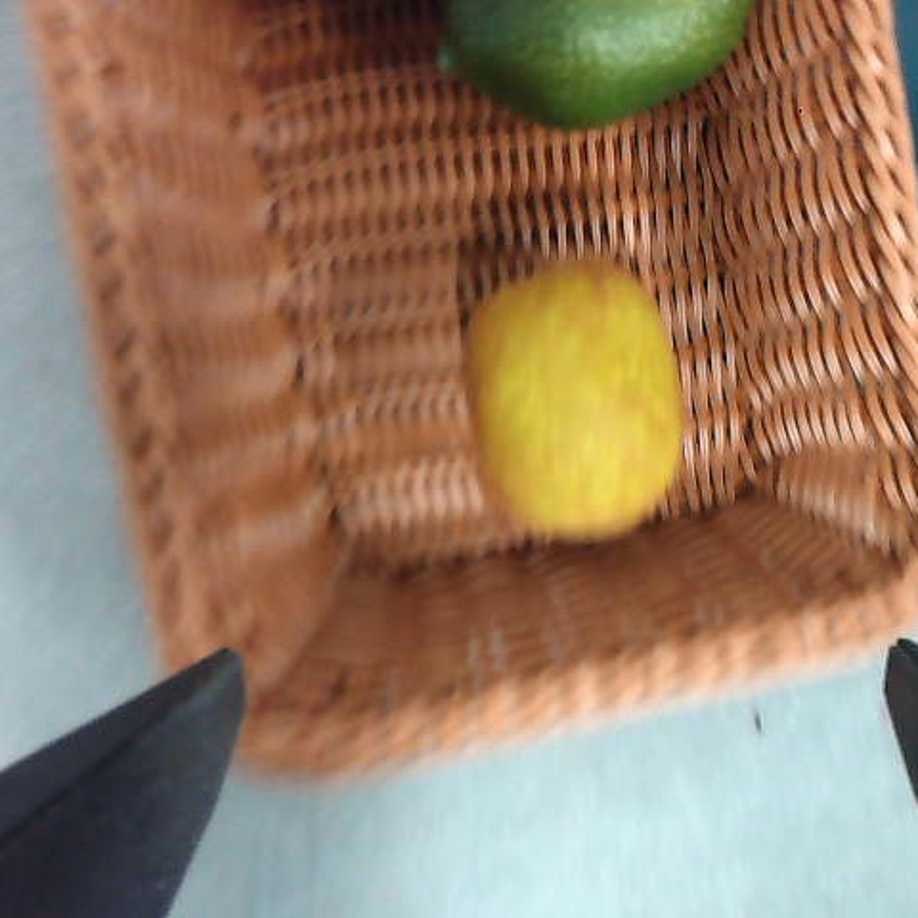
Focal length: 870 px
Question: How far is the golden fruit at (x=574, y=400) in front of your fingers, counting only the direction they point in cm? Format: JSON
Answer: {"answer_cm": 10.0}

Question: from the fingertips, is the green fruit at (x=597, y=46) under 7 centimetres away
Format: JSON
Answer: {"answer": false}

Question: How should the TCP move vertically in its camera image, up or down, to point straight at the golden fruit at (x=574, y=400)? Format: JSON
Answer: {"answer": "up"}

